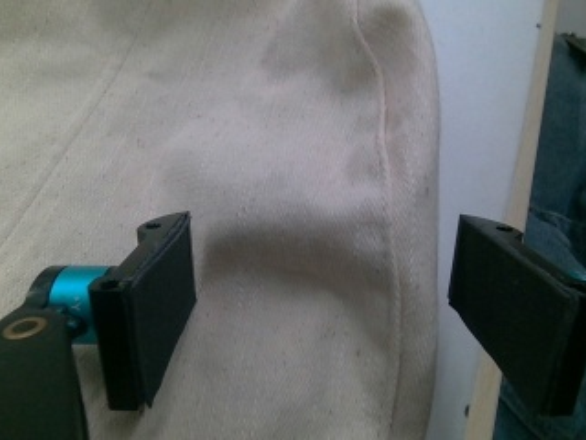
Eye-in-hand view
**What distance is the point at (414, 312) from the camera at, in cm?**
10.1 cm.

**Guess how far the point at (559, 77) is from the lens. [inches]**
About 13.5 in.

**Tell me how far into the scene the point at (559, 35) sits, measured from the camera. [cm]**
Around 37.2 cm.

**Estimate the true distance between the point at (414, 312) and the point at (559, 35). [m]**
roughly 0.398 m

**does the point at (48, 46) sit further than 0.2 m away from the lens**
No

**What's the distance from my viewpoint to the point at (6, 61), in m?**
Approximately 0.116 m.

